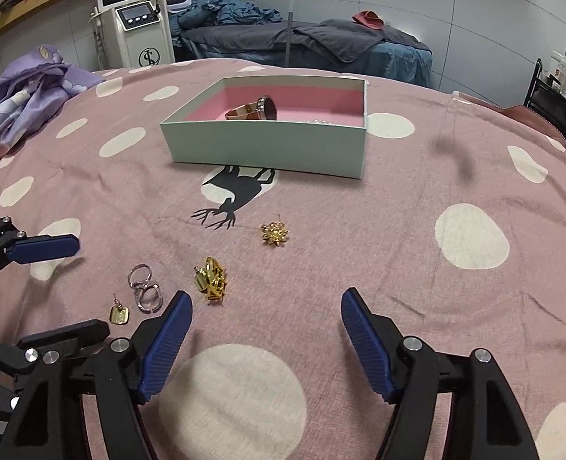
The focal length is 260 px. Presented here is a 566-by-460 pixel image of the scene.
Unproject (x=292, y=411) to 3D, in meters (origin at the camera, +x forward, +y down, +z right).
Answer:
(0.096, 0.080, 0.005)

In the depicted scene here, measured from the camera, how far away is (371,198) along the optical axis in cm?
19.6

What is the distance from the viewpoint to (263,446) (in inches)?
3.09

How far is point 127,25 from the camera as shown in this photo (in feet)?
2.853

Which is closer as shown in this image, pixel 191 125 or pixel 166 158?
pixel 191 125

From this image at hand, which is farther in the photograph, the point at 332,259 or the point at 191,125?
the point at 191,125

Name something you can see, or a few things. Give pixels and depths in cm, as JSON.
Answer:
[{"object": "cloth", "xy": [353, 235], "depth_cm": 17.2}]

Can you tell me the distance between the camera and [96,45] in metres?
0.953

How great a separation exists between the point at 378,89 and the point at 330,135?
0.838 feet

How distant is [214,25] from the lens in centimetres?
144.3

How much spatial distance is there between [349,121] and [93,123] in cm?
41.7

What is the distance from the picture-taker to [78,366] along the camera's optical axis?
6.0cm

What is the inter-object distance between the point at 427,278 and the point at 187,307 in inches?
5.30

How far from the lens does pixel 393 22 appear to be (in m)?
0.986

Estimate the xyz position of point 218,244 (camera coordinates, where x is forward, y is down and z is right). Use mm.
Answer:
(174, 10, -43)

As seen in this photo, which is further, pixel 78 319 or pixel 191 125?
pixel 191 125

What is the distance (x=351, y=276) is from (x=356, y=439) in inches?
3.59

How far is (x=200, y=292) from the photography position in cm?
14.7
